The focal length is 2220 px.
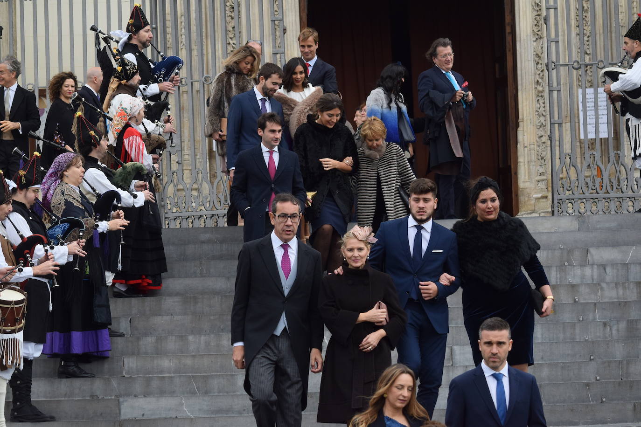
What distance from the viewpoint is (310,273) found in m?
13.6

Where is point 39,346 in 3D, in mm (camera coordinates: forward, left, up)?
(15477, 1961, -926)

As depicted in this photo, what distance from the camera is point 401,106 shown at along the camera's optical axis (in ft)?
67.9

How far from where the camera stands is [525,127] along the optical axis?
89.2ft

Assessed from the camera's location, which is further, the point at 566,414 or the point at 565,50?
the point at 565,50

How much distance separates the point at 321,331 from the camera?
13.6 m

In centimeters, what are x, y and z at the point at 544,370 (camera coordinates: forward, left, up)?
(1659, -168, -117)

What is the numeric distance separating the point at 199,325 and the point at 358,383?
5.39 m

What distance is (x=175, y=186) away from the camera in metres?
24.0

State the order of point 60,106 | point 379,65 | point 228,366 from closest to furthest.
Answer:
point 228,366
point 60,106
point 379,65

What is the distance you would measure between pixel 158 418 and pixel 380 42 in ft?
74.1

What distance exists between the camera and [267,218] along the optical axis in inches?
693

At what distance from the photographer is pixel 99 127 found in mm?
19422

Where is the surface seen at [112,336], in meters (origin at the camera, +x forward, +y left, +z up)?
(17.97, 1.69, -1.00)

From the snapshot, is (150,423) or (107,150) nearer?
(150,423)

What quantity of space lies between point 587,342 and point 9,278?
4.86m

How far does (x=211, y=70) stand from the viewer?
90.2 feet

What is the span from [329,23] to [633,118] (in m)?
16.0

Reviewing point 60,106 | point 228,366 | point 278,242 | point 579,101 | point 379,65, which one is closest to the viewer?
point 278,242

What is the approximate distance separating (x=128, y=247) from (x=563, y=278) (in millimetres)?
3795

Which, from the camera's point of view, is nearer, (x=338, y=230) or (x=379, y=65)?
(x=338, y=230)

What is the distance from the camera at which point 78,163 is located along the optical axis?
1703 centimetres

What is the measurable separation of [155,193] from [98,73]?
125 centimetres
